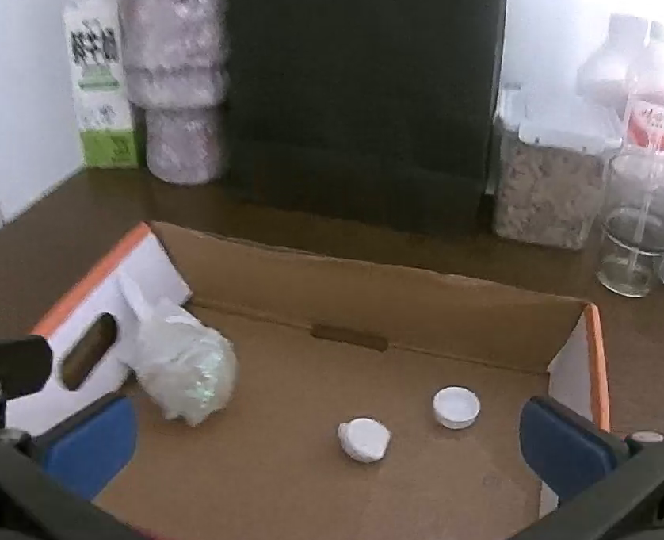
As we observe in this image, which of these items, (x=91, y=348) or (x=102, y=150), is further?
(x=102, y=150)

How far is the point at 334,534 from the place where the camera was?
307mm

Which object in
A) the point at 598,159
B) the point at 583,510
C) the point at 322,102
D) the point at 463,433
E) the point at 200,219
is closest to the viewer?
the point at 583,510

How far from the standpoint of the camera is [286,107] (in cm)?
55.6

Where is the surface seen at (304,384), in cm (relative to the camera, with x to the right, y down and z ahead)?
(-1.9, 7.9, 40.3)

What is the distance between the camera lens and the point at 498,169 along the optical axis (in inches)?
21.07

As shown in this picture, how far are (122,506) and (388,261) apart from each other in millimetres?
319

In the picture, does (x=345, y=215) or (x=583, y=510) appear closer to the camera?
(x=583, y=510)

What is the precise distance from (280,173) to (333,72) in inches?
4.86

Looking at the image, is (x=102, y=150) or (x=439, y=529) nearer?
(x=439, y=529)

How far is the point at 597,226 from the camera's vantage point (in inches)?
22.33

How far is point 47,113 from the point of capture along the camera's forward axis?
80.7cm

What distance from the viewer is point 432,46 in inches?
18.63

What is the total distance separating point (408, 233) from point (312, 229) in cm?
9.4

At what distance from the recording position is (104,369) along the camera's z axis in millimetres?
374

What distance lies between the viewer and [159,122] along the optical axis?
2.023ft

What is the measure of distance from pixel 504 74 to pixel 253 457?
455 mm

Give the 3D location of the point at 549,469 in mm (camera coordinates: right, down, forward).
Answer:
(46, 42, 113)

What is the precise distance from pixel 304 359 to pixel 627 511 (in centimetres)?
36.2

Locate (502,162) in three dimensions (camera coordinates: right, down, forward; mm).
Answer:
(156, -98, 517)

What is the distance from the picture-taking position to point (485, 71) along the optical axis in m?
0.47

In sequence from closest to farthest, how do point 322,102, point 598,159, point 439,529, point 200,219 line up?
1. point 439,529
2. point 598,159
3. point 322,102
4. point 200,219

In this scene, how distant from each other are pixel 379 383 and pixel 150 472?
0.545 ft
